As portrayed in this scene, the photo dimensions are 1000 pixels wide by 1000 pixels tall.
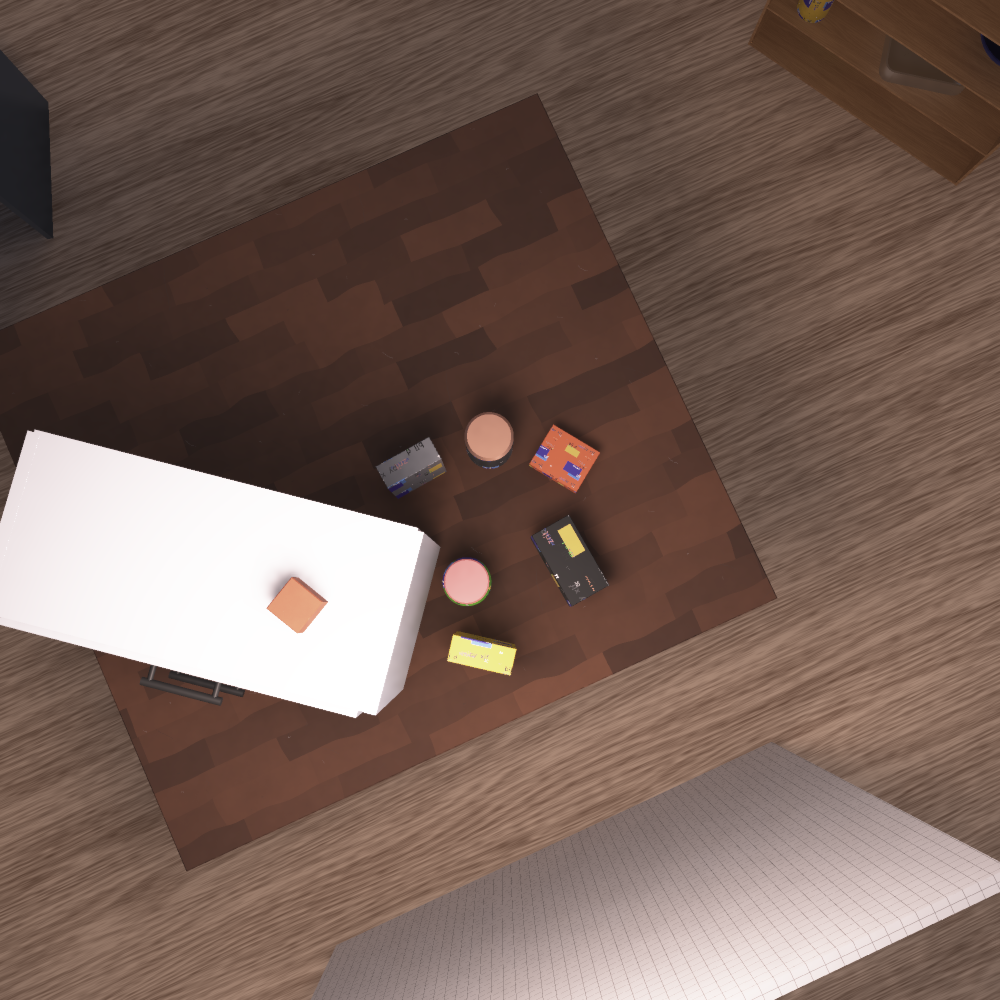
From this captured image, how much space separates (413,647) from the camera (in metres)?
1.77

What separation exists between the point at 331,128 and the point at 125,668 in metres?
1.39

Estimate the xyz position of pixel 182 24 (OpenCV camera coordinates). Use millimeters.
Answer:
(-727, -1088, 2612)

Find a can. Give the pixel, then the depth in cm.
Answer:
(489,440), 170.3 cm

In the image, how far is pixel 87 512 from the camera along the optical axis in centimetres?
140.6

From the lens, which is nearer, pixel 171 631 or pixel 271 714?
pixel 171 631

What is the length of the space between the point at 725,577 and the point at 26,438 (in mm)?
1035

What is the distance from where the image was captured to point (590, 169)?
8.476 feet

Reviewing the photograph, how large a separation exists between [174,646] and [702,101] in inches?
72.25

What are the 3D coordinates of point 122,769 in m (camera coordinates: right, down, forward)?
(-0.816, 0.583, 2.468)

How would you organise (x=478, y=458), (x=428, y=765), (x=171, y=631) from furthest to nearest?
(x=428, y=765) → (x=478, y=458) → (x=171, y=631)

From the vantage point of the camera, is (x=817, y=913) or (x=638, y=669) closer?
(x=817, y=913)

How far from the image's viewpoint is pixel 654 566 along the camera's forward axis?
179.7 centimetres

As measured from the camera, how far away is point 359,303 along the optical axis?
6.015ft

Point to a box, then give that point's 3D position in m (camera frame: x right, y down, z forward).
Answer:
(569, 561), at (0.105, 0.093, 1.725)

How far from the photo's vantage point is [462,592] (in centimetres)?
167.6

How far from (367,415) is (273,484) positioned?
0.605 ft

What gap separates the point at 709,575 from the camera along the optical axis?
179.6cm

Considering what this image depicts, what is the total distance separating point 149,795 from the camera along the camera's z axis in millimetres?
2463
